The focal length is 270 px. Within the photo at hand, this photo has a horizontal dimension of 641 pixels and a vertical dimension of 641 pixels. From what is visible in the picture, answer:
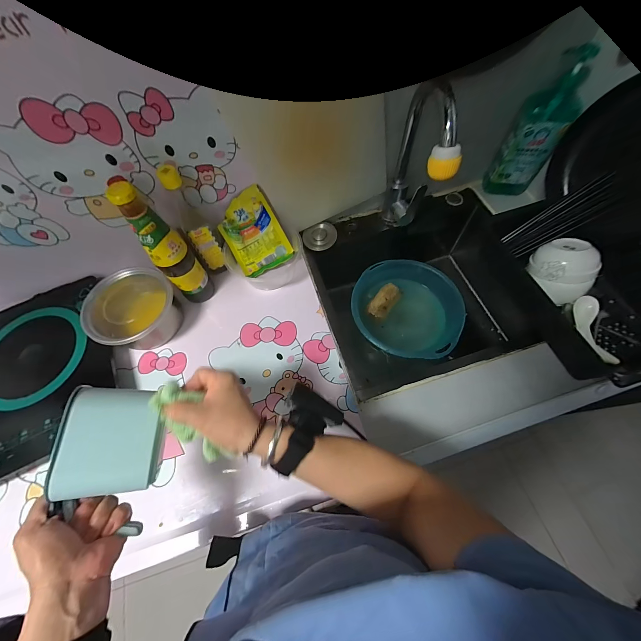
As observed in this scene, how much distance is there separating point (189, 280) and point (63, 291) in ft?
1.00

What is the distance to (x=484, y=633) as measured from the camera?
14.3 cm

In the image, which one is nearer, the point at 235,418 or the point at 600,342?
the point at 235,418

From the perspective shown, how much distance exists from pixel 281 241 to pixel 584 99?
1.998 ft

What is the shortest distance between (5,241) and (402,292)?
0.83 meters

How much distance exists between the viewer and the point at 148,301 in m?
0.53

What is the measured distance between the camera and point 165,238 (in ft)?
1.51

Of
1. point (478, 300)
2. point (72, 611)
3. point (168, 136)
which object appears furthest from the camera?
point (478, 300)

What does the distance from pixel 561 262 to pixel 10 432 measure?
1.02 meters

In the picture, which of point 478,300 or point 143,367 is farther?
point 478,300

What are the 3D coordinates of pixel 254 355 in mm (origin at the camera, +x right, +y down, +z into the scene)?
(-134, 71, 551)

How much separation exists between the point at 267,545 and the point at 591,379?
565 mm

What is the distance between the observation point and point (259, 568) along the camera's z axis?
283 millimetres

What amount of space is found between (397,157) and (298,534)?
65.5cm

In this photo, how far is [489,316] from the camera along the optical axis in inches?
28.84

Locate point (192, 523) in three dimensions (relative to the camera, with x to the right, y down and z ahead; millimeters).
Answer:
(-205, 324, 437)

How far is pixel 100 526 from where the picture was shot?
27.4cm

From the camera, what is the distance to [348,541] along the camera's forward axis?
0.934ft

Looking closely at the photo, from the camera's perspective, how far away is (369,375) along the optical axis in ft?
2.38

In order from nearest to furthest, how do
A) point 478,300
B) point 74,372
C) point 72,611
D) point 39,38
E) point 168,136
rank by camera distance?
point 72,611 < point 39,38 < point 168,136 < point 74,372 < point 478,300

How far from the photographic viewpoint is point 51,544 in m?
0.24

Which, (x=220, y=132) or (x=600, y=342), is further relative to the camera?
(x=600, y=342)

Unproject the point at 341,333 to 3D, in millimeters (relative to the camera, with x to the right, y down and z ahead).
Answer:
(60, 36, 780)
